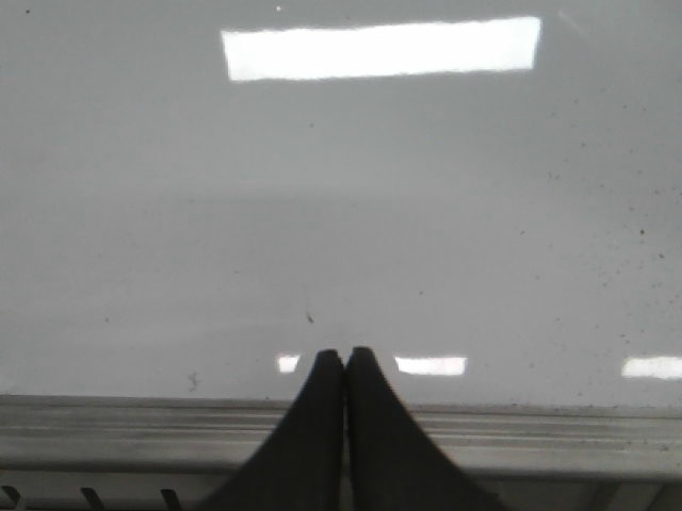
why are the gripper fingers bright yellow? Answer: they aren't yellow, they're dark, almost black.
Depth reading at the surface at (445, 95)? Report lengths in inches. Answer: Around 6.9 inches
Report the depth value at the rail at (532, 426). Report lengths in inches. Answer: Around 6.4 inches
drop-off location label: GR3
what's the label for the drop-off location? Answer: the drop-off location label is GR3.
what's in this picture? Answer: a pale grey, speckled glossy surface with bright light reflections, a metal rail along its lower edge, and dark gripper fingers at the bottom center.
